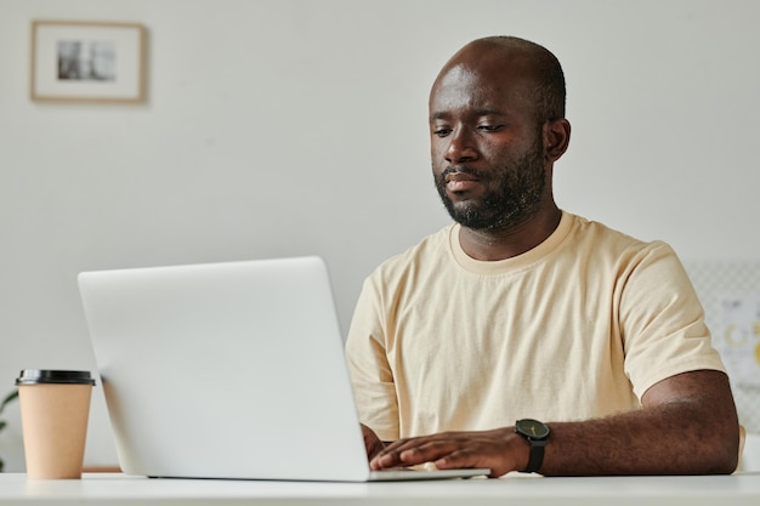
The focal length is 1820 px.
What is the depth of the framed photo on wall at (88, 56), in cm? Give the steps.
Opposite edges: (30, 61), (145, 61)
True span ≈ 26.1 cm
Apparent span = 145 - 30 = 115 px
Depth = focal length × true span / apparent span = 1820 × 26.1 / 115 = 413.1 cm
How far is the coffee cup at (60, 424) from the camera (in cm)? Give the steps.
Opposite edges: (55, 370), (55, 479)
True span ≈ 12.0 cm
Apparent span = 479 - 370 = 109 px
Depth = focal length × true span / apparent span = 1820 × 12.0 / 109 = 200.4 cm
